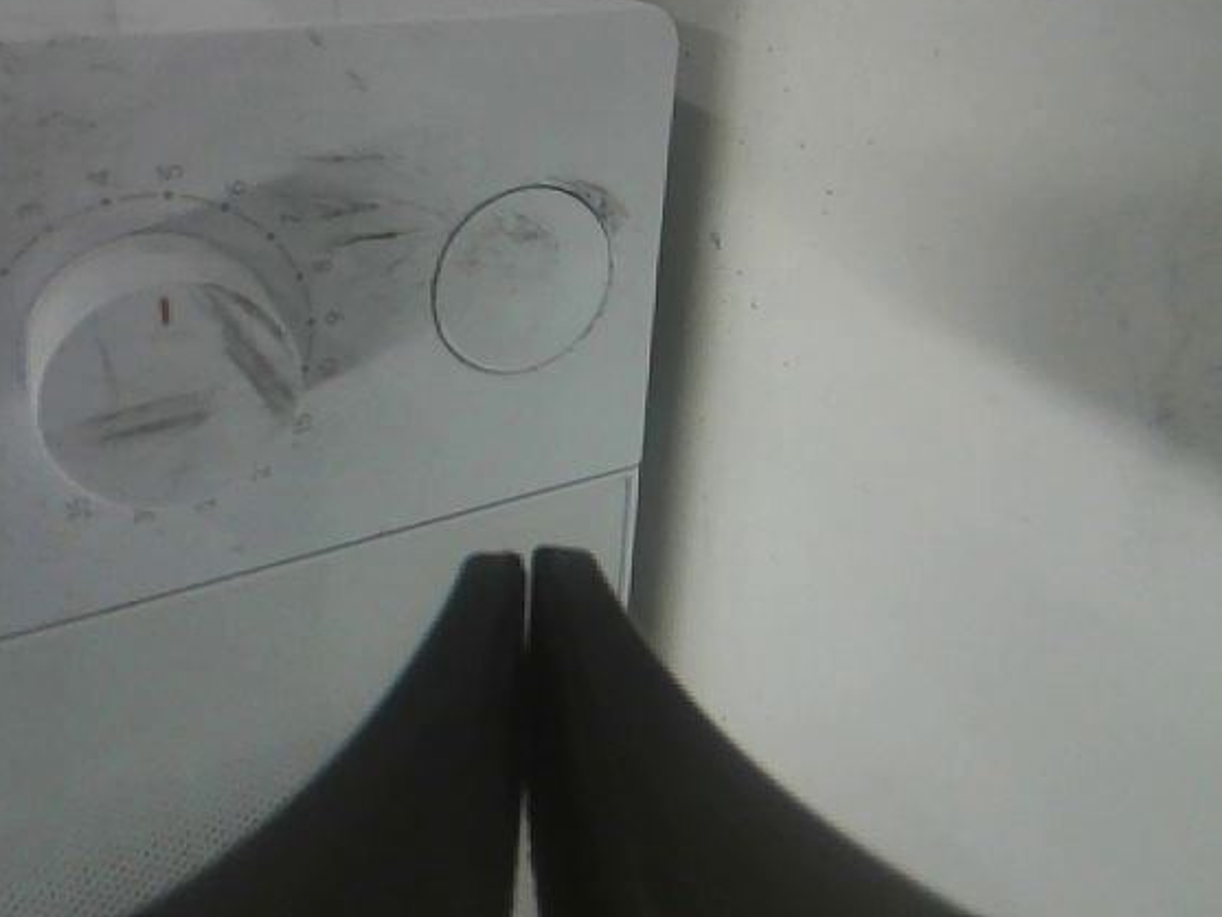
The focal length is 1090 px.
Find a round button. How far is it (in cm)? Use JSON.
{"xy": [523, 281], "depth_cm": 19.1}
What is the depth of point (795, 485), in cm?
20.7
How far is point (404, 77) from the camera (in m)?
0.17
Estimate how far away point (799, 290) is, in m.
0.20
